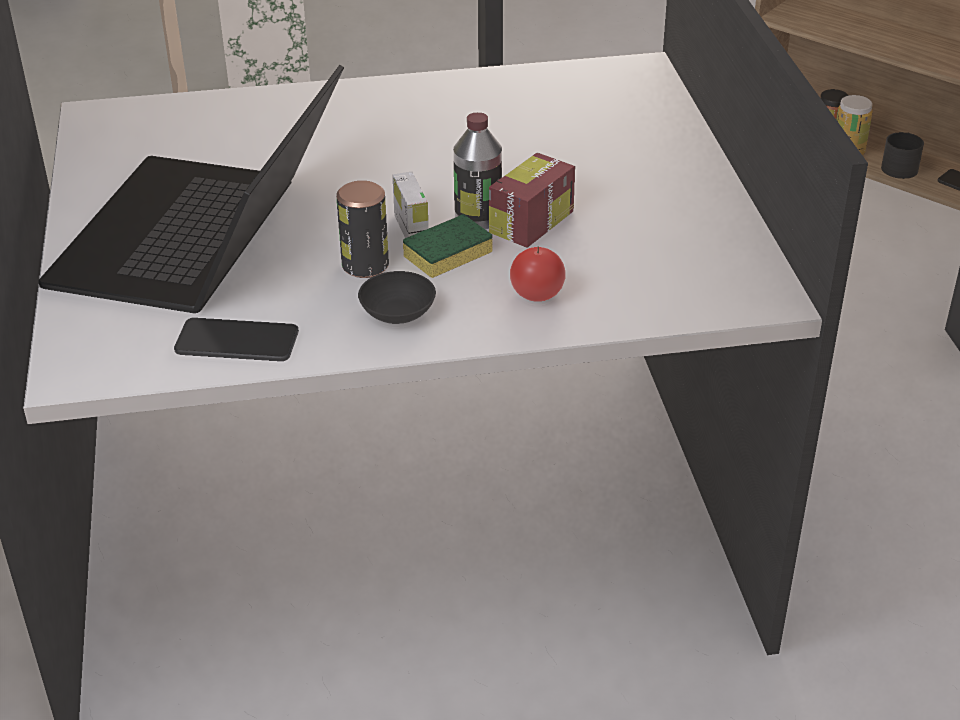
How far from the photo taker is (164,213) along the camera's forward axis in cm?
213.4

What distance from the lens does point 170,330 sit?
1.93 metres

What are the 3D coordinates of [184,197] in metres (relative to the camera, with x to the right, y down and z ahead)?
(-0.439, -0.241, 2.166)

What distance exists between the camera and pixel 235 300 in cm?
198.3

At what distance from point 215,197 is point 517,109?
53.7cm

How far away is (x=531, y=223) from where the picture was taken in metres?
2.06

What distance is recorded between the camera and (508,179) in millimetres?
2074

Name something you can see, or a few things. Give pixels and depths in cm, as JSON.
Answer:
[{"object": "box", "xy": [531, 199], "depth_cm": 203.4}, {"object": "sponge", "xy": [447, 245], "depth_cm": 203.0}]

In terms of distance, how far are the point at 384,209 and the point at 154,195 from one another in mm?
408

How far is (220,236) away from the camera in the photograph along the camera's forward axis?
6.835 ft

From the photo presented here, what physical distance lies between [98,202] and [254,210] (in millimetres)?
355

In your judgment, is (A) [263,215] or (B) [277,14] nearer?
(A) [263,215]

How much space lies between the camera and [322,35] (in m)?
4.11

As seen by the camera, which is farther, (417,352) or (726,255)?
(726,255)

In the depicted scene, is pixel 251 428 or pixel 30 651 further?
pixel 251 428

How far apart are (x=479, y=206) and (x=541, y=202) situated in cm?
9.2

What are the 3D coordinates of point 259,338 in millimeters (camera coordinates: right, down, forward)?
(-288, -28, 1902)

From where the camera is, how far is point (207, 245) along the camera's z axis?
2.07 metres
